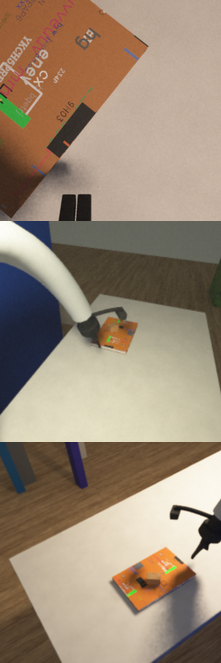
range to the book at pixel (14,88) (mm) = 159
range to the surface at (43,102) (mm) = 159
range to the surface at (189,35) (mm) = 166
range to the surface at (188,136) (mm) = 171
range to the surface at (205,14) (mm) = 165
